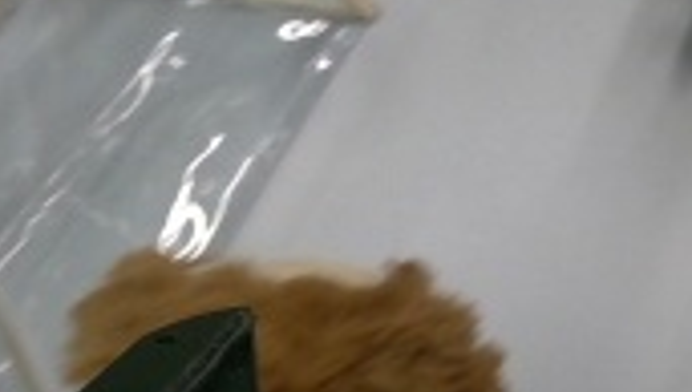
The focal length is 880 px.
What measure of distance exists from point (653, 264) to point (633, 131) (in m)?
0.066

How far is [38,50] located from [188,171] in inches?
5.13

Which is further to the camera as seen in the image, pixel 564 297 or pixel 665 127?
pixel 665 127

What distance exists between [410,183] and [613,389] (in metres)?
0.124

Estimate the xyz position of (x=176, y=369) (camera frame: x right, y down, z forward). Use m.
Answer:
(-0.016, 0.017, 0.086)

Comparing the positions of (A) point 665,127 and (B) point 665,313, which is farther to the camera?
(A) point 665,127

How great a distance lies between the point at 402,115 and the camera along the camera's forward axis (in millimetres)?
388

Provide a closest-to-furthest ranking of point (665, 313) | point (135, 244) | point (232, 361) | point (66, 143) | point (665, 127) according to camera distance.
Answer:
point (232, 361) < point (665, 313) < point (665, 127) < point (135, 244) < point (66, 143)

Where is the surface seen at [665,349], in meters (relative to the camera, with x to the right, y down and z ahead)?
(0.110, 0.052, 0.287)

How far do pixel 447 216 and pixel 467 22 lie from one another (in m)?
0.111

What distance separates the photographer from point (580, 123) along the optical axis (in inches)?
14.16

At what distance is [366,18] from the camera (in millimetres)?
432

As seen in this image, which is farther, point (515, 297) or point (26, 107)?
point (26, 107)

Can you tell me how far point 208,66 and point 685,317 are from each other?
10.04 inches

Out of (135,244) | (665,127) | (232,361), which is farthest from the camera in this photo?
(135,244)

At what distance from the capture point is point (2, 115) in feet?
1.511

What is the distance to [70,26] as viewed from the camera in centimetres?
48.9

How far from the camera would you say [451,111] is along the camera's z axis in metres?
0.383

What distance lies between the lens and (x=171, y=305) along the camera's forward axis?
0.603ft

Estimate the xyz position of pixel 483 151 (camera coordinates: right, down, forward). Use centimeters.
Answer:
(5.7, -1.8, 36.3)

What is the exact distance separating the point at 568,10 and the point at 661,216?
12.4cm

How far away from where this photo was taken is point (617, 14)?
1.286ft

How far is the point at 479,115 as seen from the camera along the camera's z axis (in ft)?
1.235
